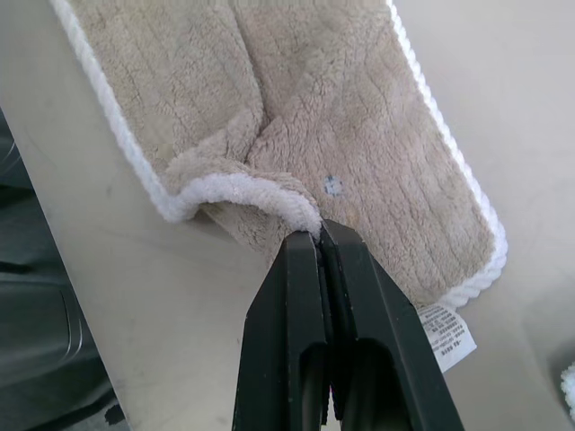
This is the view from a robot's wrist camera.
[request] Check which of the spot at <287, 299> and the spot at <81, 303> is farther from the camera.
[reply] the spot at <81, 303>
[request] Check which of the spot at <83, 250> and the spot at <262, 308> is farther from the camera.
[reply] the spot at <83, 250>
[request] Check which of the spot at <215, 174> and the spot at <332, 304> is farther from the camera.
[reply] the spot at <215, 174>
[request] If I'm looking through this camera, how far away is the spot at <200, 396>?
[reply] 15.4 centimeters
